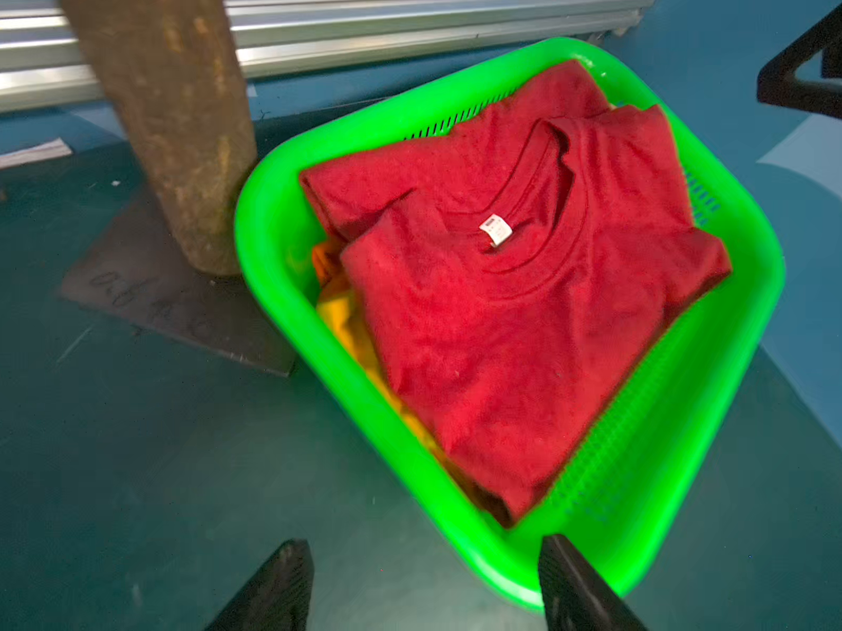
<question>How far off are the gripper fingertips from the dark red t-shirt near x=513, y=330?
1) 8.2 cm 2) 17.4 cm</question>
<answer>2</answer>
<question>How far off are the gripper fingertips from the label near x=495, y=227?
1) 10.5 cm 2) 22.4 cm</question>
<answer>2</answer>
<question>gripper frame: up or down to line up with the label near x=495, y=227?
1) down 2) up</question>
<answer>2</answer>
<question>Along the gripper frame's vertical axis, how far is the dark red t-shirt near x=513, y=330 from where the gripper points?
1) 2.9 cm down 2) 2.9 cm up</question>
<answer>1</answer>
